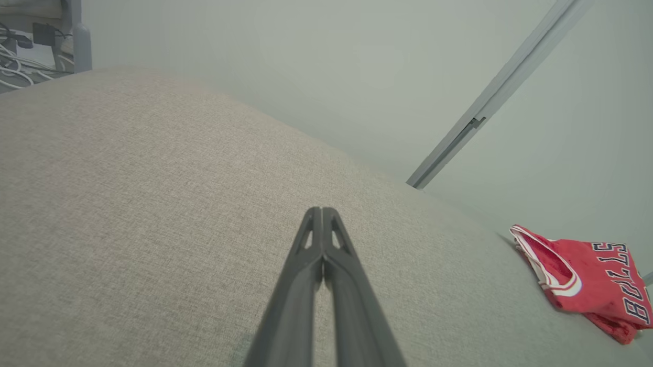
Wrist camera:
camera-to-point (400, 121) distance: 0.678m.
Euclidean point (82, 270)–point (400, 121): 0.663m.
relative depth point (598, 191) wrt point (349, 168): 0.344m.
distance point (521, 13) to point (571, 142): 0.380m.
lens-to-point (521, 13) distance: 0.522m.
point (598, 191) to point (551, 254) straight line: 0.519m.
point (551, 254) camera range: 0.454m.
